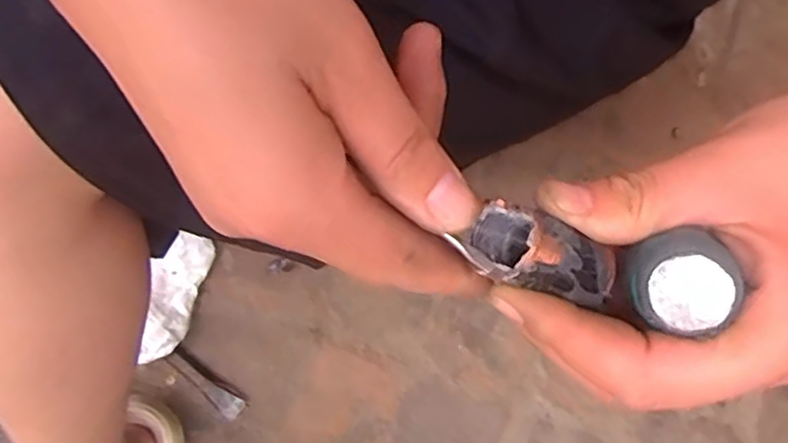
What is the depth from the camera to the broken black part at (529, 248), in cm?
18.6
